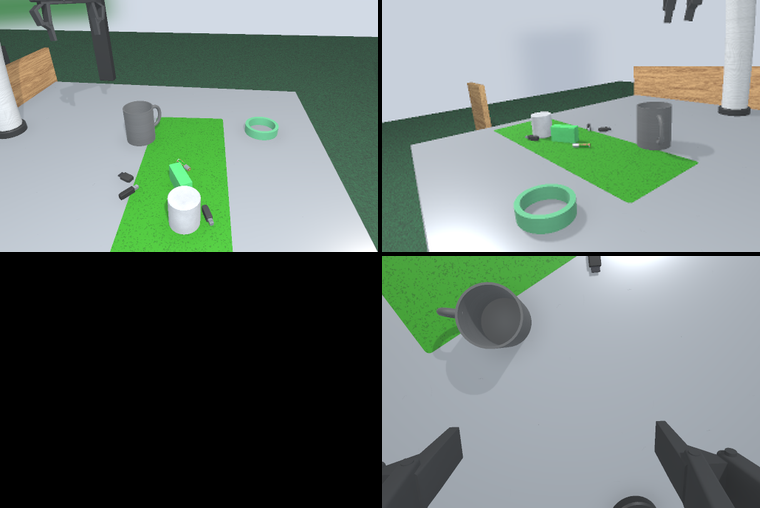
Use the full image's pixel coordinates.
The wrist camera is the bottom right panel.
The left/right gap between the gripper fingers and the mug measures 12.1 cm to the left.
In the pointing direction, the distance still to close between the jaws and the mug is 28.3 cm.
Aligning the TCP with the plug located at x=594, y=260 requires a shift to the right.
